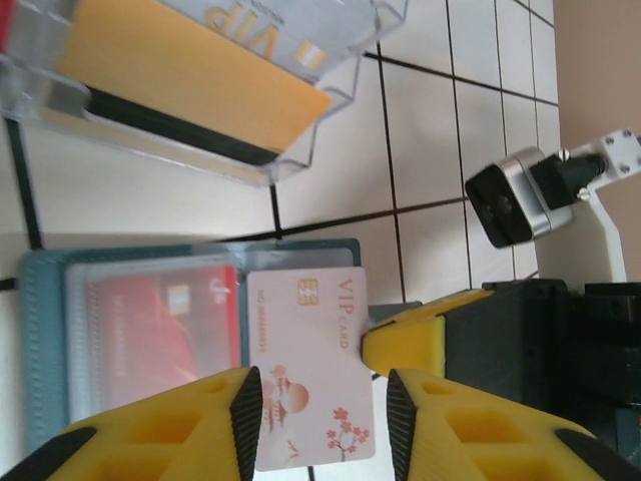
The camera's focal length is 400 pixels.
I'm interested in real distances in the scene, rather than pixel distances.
Euclidean distance the point at (300,169) to the point at (163,238): 7.6cm
Euclidean distance the point at (398,234) to the point at (621,221): 46.1cm
Euclidean distance the point at (129,244) to the point at (168,60): 6.7cm
viewer distance to the point at (163,238): 15.7cm
the point at (513,287) camera range: 16.5cm
the point at (621,221) z distance from camera: 54.5cm
